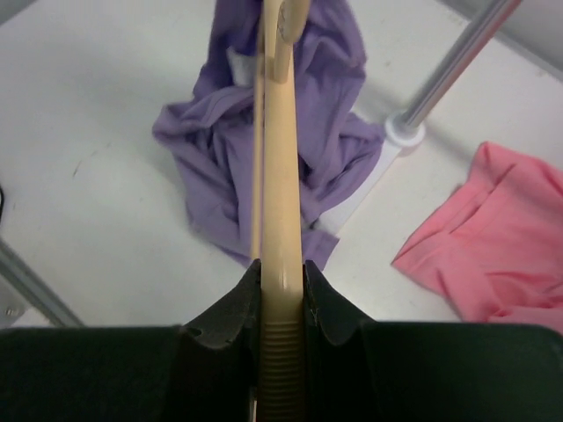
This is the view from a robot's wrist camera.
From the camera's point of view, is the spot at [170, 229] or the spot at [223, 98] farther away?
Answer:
spot at [170, 229]
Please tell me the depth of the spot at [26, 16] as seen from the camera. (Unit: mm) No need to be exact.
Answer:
509
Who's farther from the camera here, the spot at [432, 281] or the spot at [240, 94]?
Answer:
spot at [432, 281]
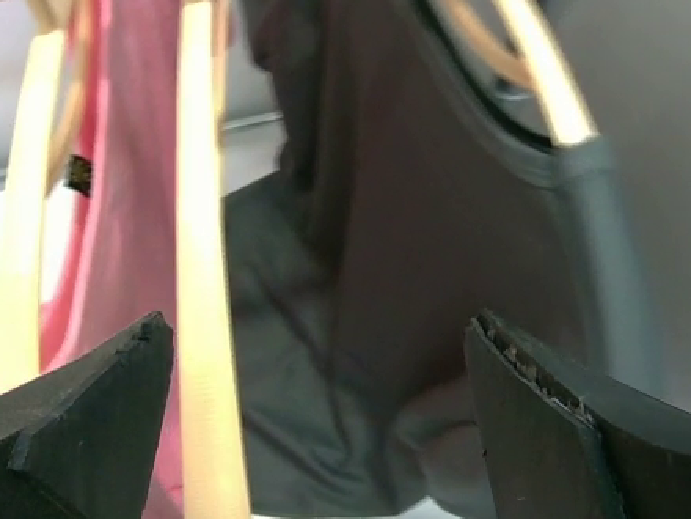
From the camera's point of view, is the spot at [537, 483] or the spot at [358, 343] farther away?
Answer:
spot at [358, 343]
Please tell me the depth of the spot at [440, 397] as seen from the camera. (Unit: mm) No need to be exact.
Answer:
358
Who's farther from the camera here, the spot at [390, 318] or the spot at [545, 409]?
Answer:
spot at [390, 318]
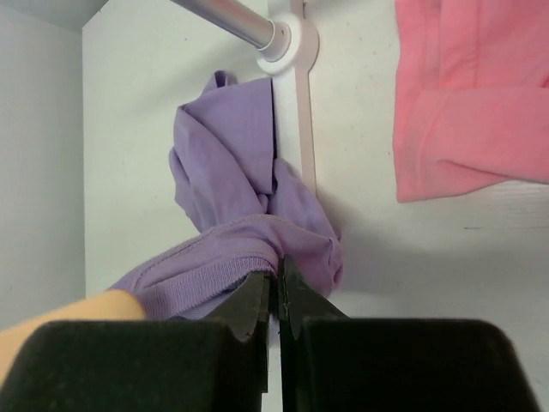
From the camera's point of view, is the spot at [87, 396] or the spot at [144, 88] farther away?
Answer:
spot at [144, 88]
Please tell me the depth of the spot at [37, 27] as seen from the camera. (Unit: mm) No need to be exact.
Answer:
721
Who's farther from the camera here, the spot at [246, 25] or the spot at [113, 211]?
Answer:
spot at [113, 211]
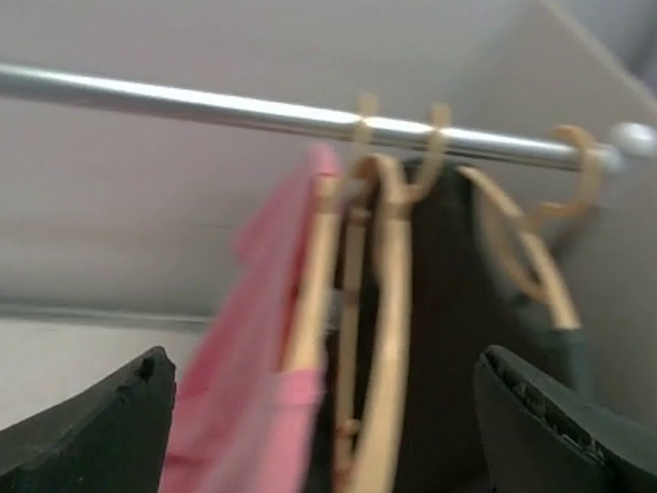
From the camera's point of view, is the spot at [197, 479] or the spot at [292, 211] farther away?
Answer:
spot at [197, 479]
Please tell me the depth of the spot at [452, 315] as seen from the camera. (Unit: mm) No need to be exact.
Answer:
544
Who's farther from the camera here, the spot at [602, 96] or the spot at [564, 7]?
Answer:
spot at [564, 7]
